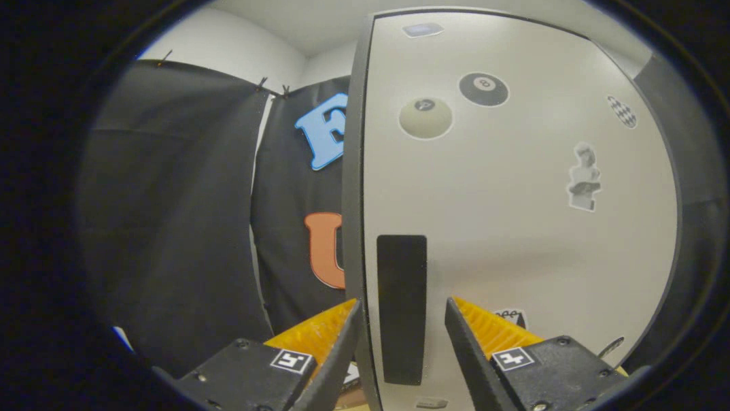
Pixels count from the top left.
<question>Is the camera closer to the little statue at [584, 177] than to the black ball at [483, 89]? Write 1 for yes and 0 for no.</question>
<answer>1</answer>
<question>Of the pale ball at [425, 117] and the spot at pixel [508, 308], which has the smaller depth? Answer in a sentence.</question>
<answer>Between the pale ball at [425, 117] and the spot at pixel [508, 308], the one closer to the camera is the spot at pixel [508, 308].</answer>
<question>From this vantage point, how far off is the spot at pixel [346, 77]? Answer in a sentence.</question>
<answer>The camera is separated from the spot at pixel [346, 77] by 1028 millimetres.</answer>
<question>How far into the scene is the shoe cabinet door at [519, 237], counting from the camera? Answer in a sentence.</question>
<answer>The z-distance from the camera to the shoe cabinet door at [519, 237] is 141 millimetres.</answer>
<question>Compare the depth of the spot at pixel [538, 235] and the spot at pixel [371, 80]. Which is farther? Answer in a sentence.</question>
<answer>Of the pair the spot at pixel [538, 235] and the spot at pixel [371, 80], the one farther out is the spot at pixel [371, 80].</answer>
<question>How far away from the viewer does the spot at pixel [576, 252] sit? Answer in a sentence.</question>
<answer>From where the picture was taken, the spot at pixel [576, 252] is about 118 millimetres away.</answer>
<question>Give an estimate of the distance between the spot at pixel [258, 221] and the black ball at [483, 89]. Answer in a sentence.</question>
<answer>distance from the spot at pixel [258, 221] to the black ball at [483, 89] is roughly 1161 millimetres</answer>
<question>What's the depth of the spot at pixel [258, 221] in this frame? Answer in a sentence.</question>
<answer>The spot at pixel [258, 221] lies at roughly 1084 millimetres from the camera.</answer>
